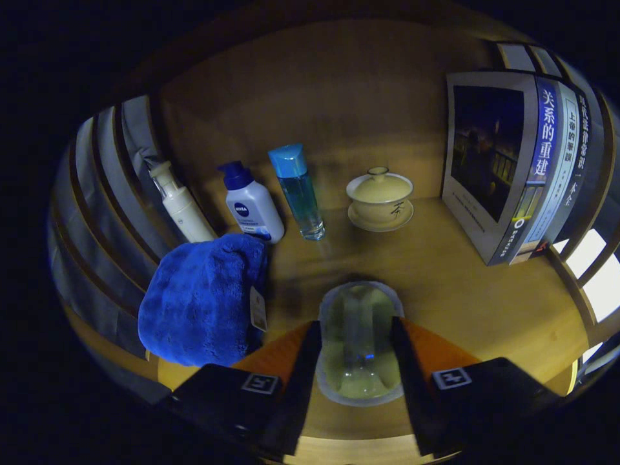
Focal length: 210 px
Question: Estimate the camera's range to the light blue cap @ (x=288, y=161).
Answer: Depth: 22.5 cm.

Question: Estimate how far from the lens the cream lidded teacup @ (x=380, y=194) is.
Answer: Around 24.5 cm.

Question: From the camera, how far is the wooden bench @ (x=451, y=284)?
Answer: It's 18.4 cm away.

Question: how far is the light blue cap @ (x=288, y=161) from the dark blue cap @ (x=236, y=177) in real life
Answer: It comes to 7.8 cm.

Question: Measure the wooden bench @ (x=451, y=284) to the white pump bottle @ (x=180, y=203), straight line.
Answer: Looks like 38.1 cm.

